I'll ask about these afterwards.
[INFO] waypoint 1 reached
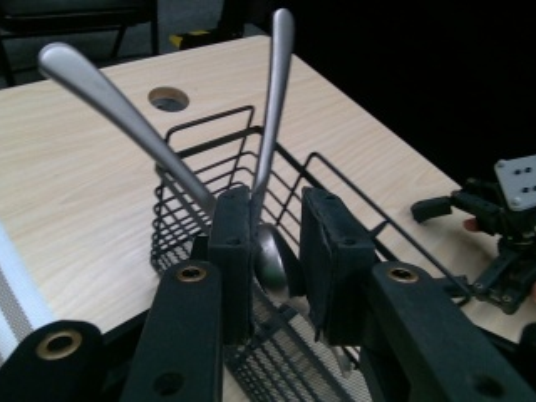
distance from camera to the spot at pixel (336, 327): 8.3 cm
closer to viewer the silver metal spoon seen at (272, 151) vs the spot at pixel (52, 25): The silver metal spoon seen at (272, 151)
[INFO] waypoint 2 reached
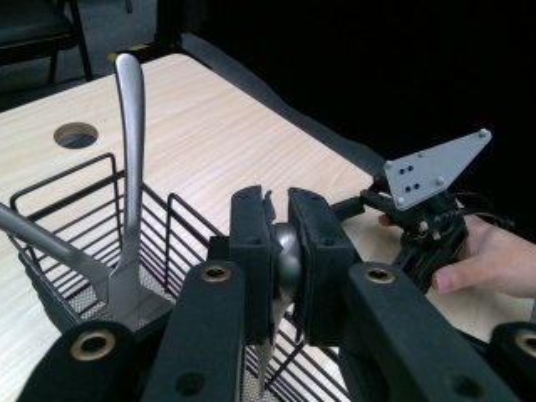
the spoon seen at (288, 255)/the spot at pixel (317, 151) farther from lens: The spot at pixel (317, 151)
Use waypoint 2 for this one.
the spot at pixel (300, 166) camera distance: 47.5 cm
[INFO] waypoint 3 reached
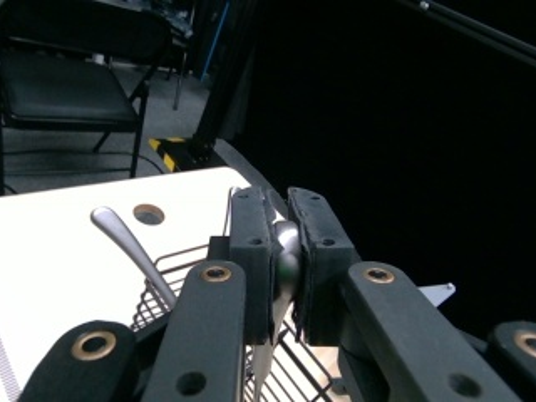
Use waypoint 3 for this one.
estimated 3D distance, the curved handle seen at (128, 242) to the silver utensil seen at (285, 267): 22.7 cm
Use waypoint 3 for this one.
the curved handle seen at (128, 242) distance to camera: 28.3 cm
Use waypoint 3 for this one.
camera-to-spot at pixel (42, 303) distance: 37.8 cm
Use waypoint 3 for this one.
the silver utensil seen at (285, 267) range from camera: 8.9 cm
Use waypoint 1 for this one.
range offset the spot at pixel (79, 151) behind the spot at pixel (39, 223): 5.8 cm
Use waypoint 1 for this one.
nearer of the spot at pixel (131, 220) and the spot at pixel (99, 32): The spot at pixel (131, 220)
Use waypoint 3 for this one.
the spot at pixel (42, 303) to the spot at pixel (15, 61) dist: 110.5 cm
